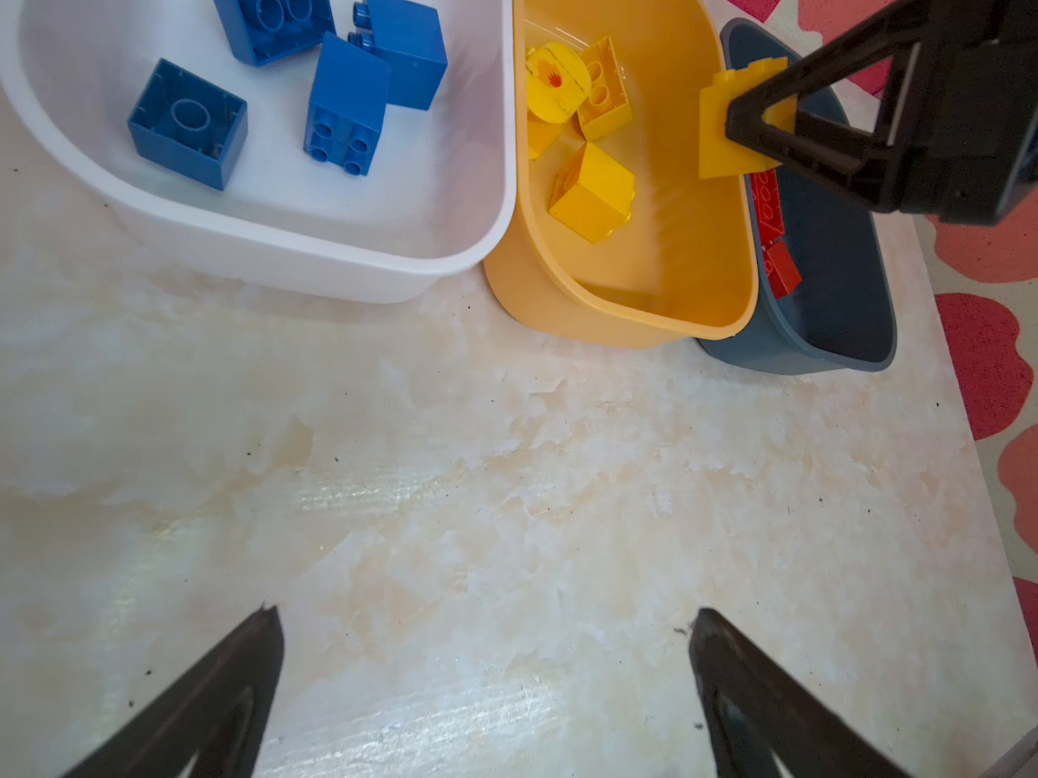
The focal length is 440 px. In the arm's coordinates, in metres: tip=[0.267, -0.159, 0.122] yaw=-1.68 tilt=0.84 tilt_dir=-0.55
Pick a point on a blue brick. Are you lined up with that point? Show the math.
Blue brick: pixel (189, 120)
Spot straight below the gripper: (371, 570)
Error right in the picture: about -0.090 m
Error up in the picture: about 0.170 m
Picture right, in the arm's axes = (cos(yaw), sin(yaw)) = (cos(-1.68), sin(-1.68)) = (-0.109, -0.994)
Picture up, in the arm's axes = (-sin(yaw), cos(yaw)) = (0.994, -0.109)
Move = error right * picture right + error up * picture up = -0.090 * (-0.109, -0.994) + 0.170 * (0.994, -0.109) = (0.179, 0.071) m
Target = tip + move = (0.267, -0.159) + (0.179, 0.071) = (0.446, -0.088) m
Distance to move = sqrt(0.179^2 + 0.071^2) = 0.193 m
Lined up (within 0.02 m)? 0.193 >= 0.02, so no
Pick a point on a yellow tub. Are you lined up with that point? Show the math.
Yellow tub: pixel (639, 290)
Spot straight below the gripper: (371, 570)
Error right in the picture: about 0.172 m
Error up in the picture: about 0.161 m
Picture right, in the arm's axes = (cos(yaw), sin(yaw)) = (cos(-1.68), sin(-1.68)) = (-0.109, -0.994)
Picture up, in the arm's axes = (-sin(yaw), cos(yaw)) = (0.994, -0.109)
Move = error right * picture right + error up * picture up = 0.172 * (-0.109, -0.994) + 0.161 * (0.994, -0.109) = (0.141, -0.189) m
Target = tip + move = (0.267, -0.159) + (0.141, -0.189) = (0.408, -0.348) m
Distance to move = sqrt(0.141^2 + (-0.189)^2) = 0.236 m
Lined up (within 0.02 m)? 0.236 >= 0.02, so no
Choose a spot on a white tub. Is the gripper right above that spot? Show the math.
White tub: pixel (410, 233)
Spot straight below the gripper: (371, 570)
Error right in the picture: about 0.009 m
Error up in the picture: about 0.156 m
Picture right, in the arm's axes = (cos(yaw), sin(yaw)) = (cos(-1.68), sin(-1.68)) = (-0.109, -0.994)
Picture up, in the arm's axes = (-sin(yaw), cos(yaw)) = (0.994, -0.109)
Move = error right * picture right + error up * picture up = 0.009 * (-0.109, -0.994) + 0.156 * (0.994, -0.109) = (0.154, -0.026) m
Target = tip + move = (0.267, -0.159) + (0.154, -0.026) = (0.421, -0.185) m
Distance to move = sqrt(0.154^2 + (-0.026)^2) = 0.156 m
Lined up (within 0.02 m)? 0.156 >= 0.02, so no
